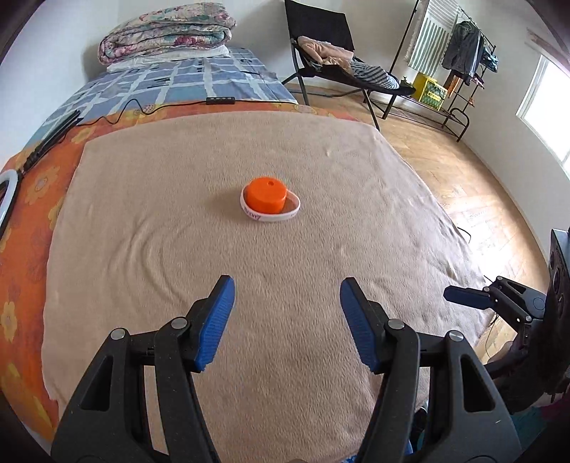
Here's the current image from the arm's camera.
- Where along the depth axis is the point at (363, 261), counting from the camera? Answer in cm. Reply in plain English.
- The camera is separated from the point at (363, 261) by 24.7 centimeters.
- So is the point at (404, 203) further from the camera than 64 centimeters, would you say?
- no
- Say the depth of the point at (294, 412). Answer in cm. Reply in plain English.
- As far as I can tell, the point at (294, 412) is 13.8 centimeters from the camera.
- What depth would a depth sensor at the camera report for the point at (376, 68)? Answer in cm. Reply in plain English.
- The point at (376, 68) lies at roughly 78.2 centimeters from the camera.
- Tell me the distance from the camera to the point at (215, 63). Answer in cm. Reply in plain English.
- The camera sees the point at (215, 63) at a depth of 75.0 centimeters.
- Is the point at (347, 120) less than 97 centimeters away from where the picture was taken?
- yes
